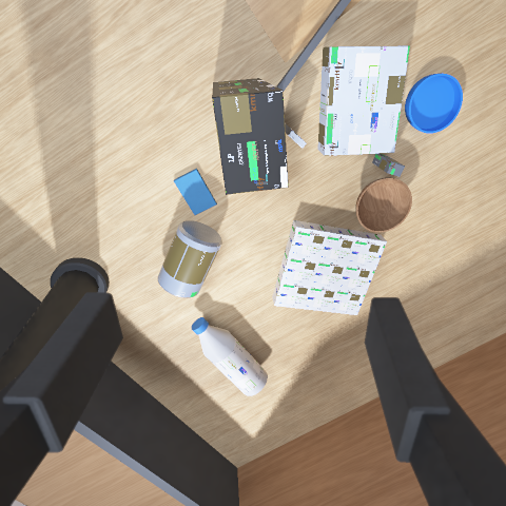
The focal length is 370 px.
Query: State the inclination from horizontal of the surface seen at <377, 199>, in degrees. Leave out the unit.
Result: 0
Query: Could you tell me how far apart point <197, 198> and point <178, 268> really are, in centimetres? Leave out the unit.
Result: 11.5
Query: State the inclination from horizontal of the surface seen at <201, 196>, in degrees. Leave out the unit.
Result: 0
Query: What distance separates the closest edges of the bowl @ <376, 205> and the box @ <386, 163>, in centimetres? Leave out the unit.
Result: 0.7
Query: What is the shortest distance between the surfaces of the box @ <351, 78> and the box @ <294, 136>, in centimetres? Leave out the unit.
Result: 3.4
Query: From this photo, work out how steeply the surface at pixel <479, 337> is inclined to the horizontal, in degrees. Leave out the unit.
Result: 0
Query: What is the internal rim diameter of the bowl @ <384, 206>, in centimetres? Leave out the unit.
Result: 8.8
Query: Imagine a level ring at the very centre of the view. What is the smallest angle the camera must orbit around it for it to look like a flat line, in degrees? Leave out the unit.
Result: 62
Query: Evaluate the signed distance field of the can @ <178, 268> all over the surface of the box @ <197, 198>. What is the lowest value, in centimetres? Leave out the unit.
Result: 1.0
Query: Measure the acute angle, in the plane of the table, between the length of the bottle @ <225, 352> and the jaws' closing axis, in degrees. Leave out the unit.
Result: 58
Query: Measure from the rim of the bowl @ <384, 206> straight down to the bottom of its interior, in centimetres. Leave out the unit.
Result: 3.7
